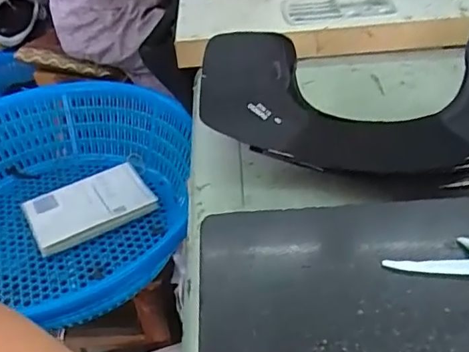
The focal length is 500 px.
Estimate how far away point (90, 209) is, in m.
0.846
